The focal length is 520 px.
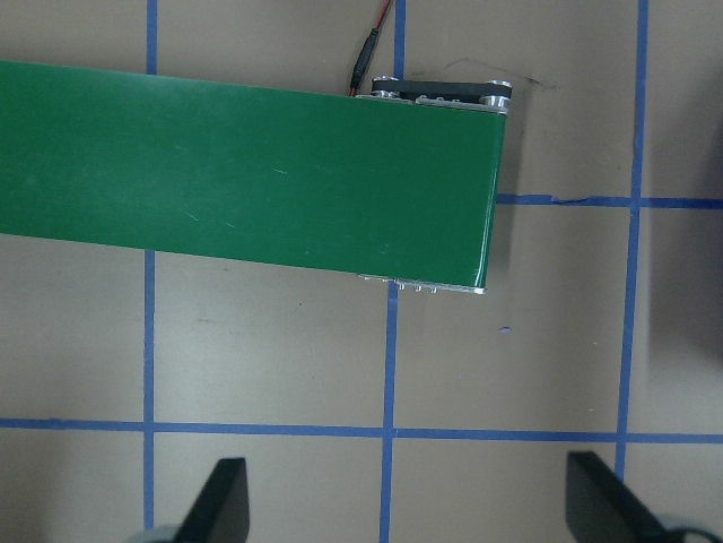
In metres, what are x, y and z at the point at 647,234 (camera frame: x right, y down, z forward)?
(0.281, -0.034, 0.524)

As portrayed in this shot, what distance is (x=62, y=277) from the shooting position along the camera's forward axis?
52.6 centimetres

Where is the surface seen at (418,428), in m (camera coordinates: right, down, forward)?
(0.052, 0.164, 0.537)

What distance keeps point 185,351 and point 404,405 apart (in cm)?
23.0

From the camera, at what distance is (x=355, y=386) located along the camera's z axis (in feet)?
1.75

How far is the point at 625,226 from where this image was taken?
524 mm

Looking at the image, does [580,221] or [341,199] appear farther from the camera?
[580,221]

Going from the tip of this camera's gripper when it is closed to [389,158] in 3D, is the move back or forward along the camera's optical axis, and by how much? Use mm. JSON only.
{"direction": "forward", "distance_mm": 290}

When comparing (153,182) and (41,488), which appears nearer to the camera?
(153,182)

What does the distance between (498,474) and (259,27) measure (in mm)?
511

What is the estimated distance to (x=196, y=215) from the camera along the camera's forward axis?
450 mm

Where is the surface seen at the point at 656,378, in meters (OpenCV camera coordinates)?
(0.296, 0.113, 0.533)

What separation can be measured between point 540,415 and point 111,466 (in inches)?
17.58

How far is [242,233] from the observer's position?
1.480 ft

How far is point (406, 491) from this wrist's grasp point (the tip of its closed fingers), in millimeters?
419

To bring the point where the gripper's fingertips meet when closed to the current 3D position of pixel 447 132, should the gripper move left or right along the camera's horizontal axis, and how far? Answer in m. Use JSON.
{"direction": "right", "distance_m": 0.057}

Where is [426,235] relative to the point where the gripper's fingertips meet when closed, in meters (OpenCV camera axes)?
(0.040, -0.088, 0.293)

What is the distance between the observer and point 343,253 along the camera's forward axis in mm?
452

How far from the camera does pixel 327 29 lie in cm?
51.2

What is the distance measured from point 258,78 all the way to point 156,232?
0.18m

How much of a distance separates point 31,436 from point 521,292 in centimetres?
52.5

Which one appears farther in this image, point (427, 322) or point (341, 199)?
point (427, 322)

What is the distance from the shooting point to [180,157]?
1.473 ft

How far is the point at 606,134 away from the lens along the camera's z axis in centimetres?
51.8

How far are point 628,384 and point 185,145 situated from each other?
487 mm
